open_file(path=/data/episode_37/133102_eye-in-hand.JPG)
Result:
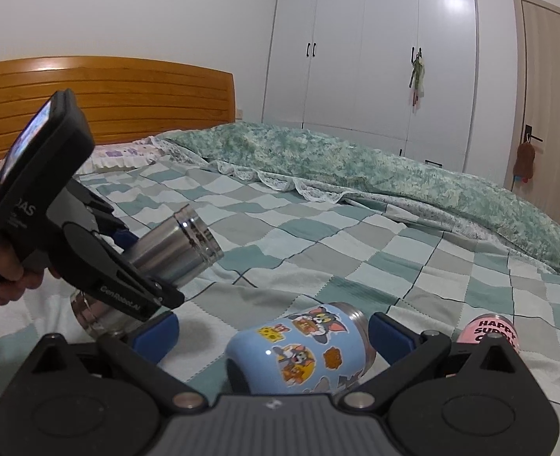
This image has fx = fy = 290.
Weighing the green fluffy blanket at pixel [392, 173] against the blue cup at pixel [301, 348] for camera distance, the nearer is the blue cup.
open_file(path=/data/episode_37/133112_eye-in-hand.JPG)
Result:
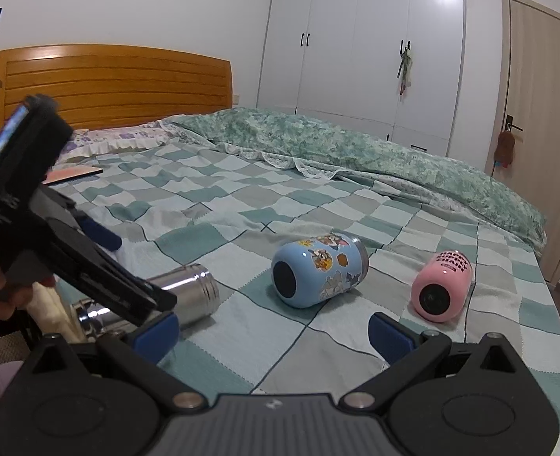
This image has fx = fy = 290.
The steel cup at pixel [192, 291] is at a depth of 29.0 cm.
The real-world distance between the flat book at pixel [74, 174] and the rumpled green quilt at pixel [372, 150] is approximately 106.8 cm.
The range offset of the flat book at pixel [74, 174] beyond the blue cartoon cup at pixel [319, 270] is 44.7 cm.
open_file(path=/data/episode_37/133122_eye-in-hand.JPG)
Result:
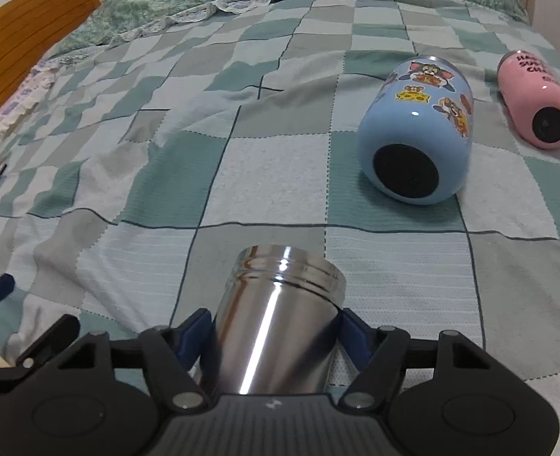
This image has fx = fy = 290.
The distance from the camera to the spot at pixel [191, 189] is 25.0 cm.
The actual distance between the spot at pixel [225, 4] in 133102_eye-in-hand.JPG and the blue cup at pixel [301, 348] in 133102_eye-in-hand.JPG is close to 248.0 cm.
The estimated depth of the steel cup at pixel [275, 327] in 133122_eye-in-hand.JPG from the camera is 10.9 cm.
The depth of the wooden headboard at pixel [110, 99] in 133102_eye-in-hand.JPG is 132.2 cm.
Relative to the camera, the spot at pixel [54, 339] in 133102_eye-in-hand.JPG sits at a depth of 6.6 cm.
